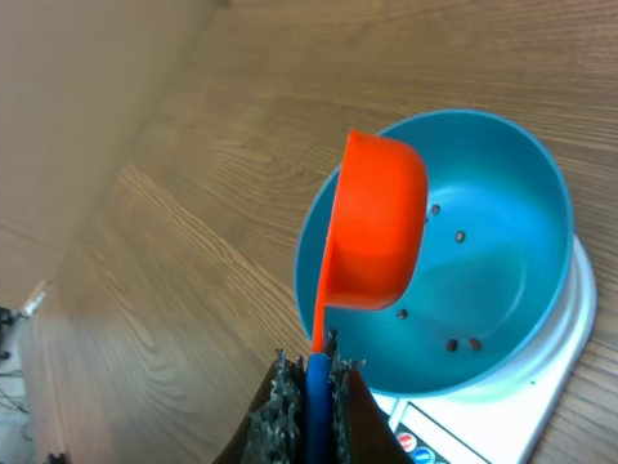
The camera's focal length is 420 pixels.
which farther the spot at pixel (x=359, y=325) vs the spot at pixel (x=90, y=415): the spot at pixel (x=90, y=415)
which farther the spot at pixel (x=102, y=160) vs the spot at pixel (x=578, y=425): the spot at pixel (x=102, y=160)
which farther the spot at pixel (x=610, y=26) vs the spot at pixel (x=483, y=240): the spot at pixel (x=610, y=26)
